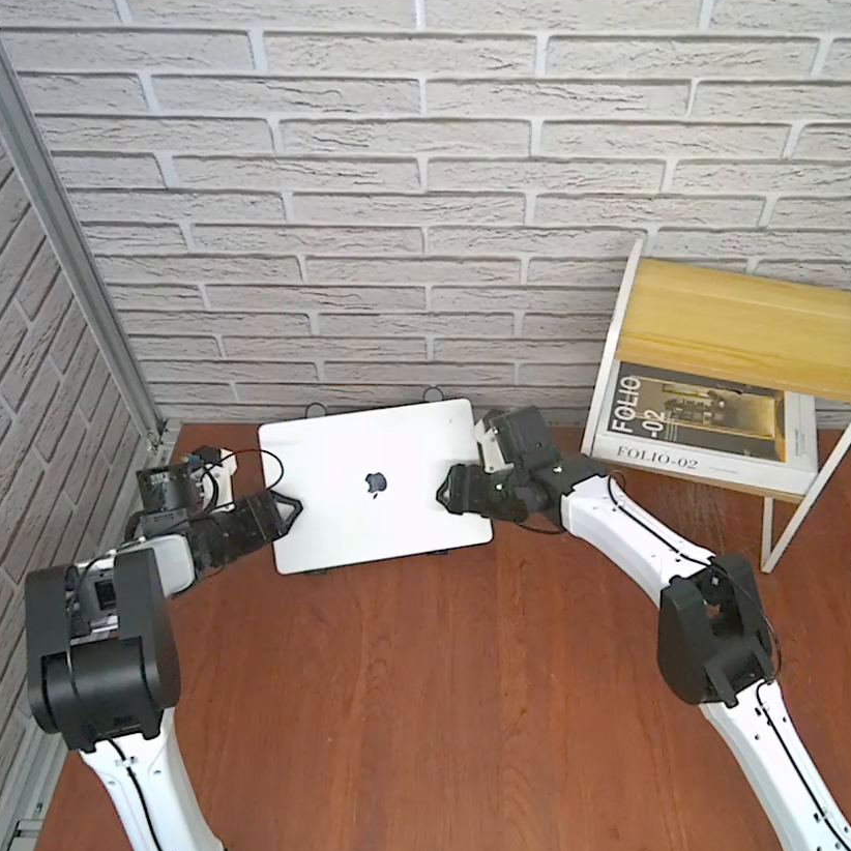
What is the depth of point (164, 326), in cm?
111.8
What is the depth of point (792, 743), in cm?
69.1
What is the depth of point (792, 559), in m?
1.018
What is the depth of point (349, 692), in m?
0.938
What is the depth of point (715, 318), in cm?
89.7
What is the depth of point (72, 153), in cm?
91.8
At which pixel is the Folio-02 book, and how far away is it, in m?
(655, 418), 0.966 m
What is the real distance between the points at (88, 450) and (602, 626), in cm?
76.8
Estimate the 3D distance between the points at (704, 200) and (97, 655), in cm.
86.7
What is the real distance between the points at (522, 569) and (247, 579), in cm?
38.0
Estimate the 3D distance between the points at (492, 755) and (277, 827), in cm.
25.6
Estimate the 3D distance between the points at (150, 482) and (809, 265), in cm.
90.4
